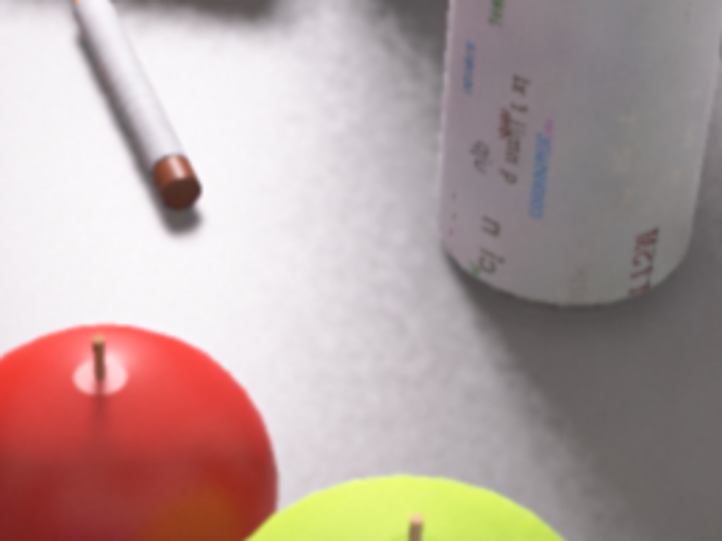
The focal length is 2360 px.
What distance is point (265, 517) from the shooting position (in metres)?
0.484

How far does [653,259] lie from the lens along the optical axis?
58.5 centimetres

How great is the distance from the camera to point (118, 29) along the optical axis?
0.656 m

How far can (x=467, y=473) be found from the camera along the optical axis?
54.7 centimetres
